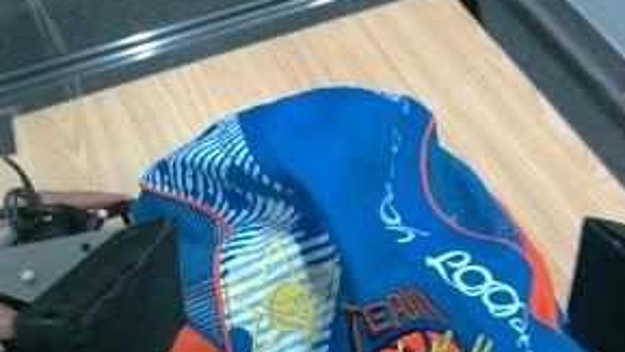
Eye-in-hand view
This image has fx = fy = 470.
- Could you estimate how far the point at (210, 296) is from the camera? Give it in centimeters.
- 14.6 cm.
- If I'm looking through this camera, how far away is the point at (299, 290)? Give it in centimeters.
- 13.5 cm.
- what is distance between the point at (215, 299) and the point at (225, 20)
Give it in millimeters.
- 1374 mm.
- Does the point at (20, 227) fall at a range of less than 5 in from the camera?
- Nope.
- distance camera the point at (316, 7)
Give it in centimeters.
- 150.1 cm.
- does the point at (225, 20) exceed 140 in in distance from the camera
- Nope.
